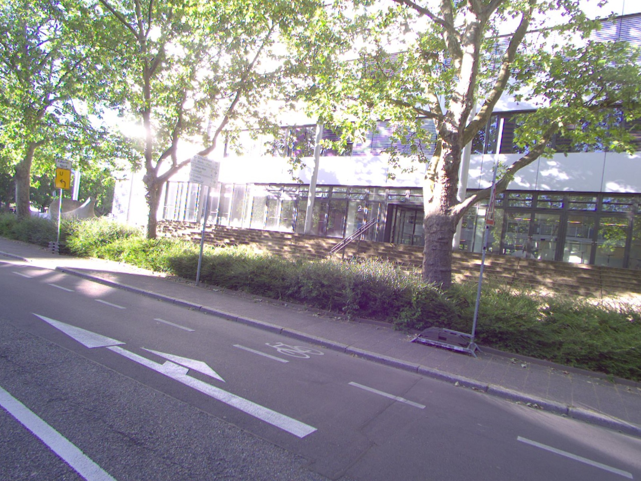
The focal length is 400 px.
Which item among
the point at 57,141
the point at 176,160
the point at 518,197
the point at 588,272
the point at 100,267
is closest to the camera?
the point at 100,267

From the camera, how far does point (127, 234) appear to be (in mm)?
15626

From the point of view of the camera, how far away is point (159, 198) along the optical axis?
47.0ft

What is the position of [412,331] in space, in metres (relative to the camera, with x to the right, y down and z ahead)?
(1.88, 1.80, 8.08)

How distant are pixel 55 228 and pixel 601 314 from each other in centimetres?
1800

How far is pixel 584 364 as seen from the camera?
6754 millimetres

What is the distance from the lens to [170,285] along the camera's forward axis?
35.8 feet

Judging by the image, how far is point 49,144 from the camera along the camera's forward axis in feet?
70.0

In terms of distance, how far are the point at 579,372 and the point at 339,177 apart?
1874 centimetres

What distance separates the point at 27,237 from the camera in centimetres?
1709

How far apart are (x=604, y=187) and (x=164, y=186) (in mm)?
18343

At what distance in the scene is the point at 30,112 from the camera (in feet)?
53.5

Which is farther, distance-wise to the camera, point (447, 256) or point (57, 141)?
point (57, 141)

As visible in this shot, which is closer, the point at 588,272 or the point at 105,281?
the point at 105,281

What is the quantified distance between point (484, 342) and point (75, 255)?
14.5 meters

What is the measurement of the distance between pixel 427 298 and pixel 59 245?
13.9 meters

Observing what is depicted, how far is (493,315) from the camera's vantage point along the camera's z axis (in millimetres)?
7648

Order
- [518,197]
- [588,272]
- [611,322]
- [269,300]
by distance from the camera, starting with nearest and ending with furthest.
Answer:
[611,322], [269,300], [588,272], [518,197]

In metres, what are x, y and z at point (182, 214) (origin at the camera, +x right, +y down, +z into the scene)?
(-10.32, -1.84, 29.37)

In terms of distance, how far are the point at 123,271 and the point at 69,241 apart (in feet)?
14.9

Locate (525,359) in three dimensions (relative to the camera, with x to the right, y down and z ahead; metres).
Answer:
(3.65, 2.04, 7.04)

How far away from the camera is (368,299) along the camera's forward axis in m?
8.99

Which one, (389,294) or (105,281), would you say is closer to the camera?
(389,294)
